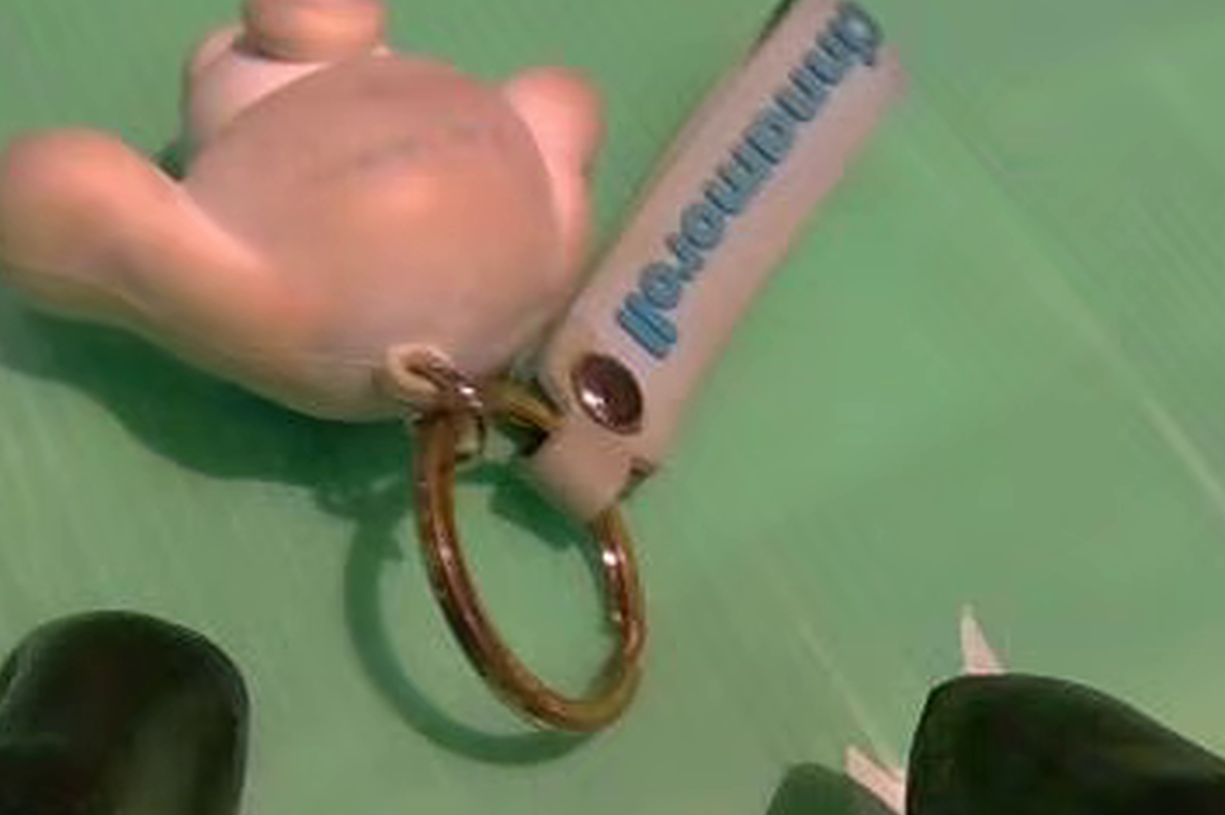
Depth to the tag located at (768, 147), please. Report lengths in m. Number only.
0.143
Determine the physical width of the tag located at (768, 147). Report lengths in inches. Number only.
0.6
